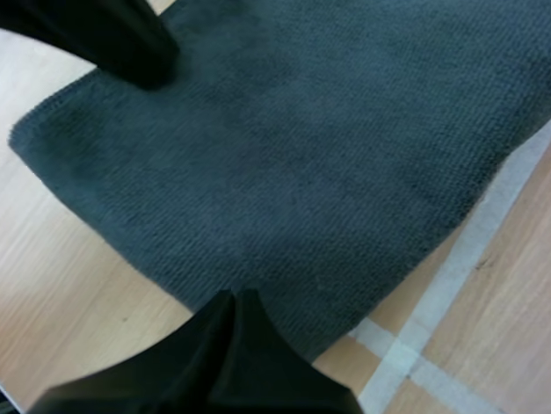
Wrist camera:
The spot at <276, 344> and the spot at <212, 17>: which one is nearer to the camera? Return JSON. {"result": "spot at <276, 344>"}
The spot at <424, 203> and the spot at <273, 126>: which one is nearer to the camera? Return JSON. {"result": "spot at <424, 203>"}
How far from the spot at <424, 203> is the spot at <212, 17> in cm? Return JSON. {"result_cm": 13.4}
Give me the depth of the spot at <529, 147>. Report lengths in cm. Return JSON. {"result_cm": 15.8}
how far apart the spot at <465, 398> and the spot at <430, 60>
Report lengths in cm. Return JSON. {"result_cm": 14.4}
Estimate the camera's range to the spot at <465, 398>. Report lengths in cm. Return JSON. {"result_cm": 14.3}
